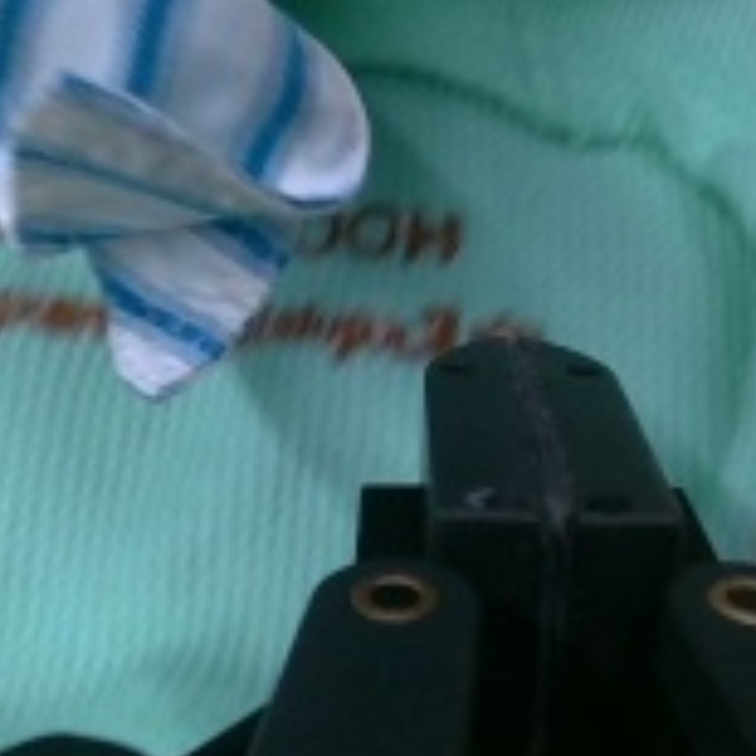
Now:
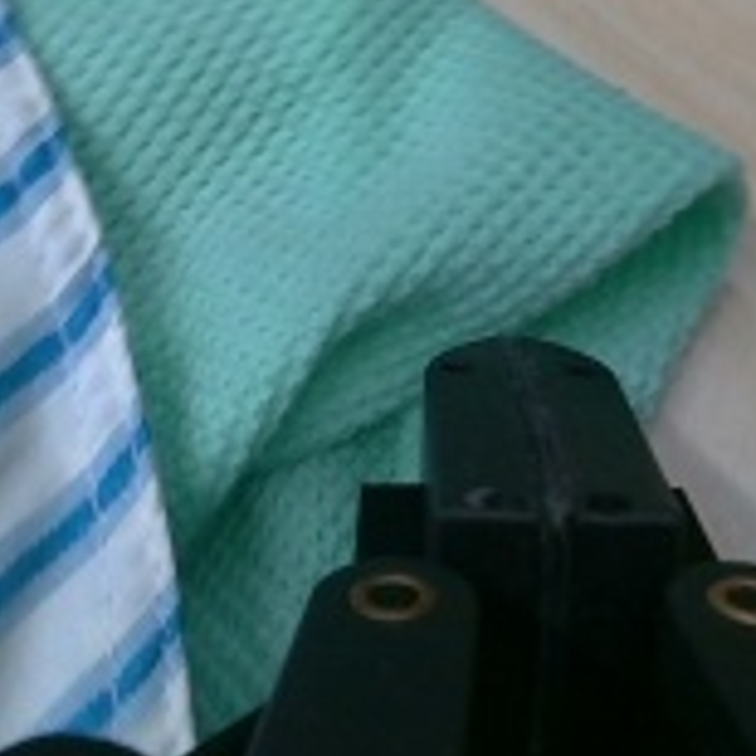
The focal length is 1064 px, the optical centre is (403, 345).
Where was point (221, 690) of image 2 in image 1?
hidden
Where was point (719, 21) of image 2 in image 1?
out of view
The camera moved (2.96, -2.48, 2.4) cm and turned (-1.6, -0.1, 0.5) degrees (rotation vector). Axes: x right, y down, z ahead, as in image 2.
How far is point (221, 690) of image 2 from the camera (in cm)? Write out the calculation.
Match in image 1: hidden, so can't triangulate
Depth ≈ 9.1 cm
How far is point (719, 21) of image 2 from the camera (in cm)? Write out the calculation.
Match in image 1: out of view, so can't triangulate
Depth ≈ 14.2 cm
